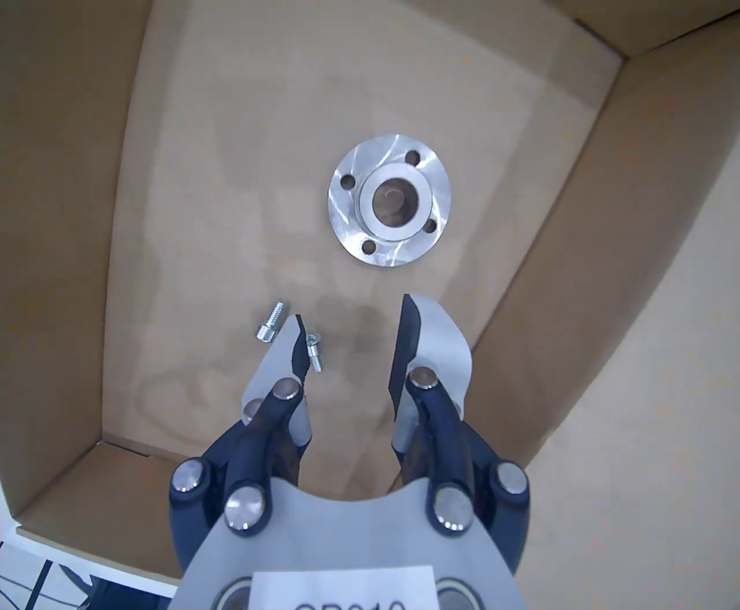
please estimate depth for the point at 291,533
52 mm

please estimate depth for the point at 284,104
115 mm

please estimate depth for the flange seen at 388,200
127 mm

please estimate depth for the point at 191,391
164 mm

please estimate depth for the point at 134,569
121 mm

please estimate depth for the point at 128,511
143 mm

